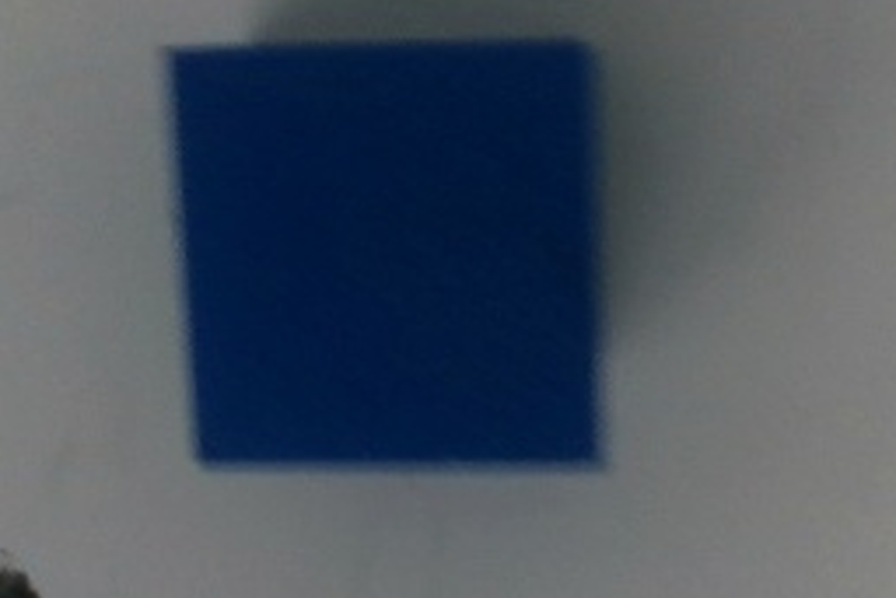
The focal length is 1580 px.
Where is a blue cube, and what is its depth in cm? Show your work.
Position in the image: (386, 159)
Endpoints: (385, 47), (385, 463)
Apparent span = 463 - 47 = 416 px
True span ≈ 4.9 cm
Distance = focal length × true span / apparent span = 1580 × 4.9 / 416 = 18.6 cm
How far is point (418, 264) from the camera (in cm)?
18.6
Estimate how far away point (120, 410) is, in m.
0.24
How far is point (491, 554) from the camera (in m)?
0.24
